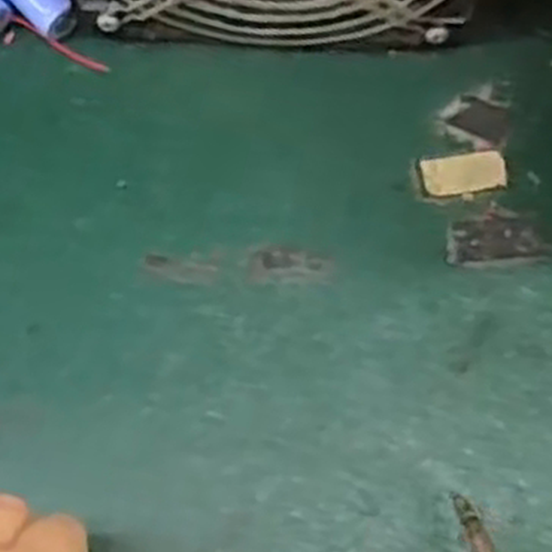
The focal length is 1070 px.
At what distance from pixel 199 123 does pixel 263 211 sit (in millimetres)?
42

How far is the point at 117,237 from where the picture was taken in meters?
0.382

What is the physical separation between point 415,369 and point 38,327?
0.130 m

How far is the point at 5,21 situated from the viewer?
40.4cm

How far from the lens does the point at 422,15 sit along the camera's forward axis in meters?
0.380

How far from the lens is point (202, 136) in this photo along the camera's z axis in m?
0.393

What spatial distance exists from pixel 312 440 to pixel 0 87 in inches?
6.99

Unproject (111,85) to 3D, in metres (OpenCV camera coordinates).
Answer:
(-0.063, -0.072, 0.401)

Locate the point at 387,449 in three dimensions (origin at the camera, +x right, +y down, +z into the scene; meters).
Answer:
(0.036, 0.056, 0.358)

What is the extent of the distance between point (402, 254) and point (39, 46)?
6.31 inches

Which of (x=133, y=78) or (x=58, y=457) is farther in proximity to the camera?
(x=133, y=78)

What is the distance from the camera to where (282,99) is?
39.8 centimetres

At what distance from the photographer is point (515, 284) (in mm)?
376

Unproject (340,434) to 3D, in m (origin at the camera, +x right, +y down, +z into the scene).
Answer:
(0.021, 0.052, 0.360)

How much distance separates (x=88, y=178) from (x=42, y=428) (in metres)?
0.092

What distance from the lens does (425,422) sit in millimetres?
361

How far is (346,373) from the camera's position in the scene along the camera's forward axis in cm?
36.7

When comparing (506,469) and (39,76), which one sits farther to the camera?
(39,76)

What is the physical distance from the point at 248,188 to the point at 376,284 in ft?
0.189

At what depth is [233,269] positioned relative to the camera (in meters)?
0.379
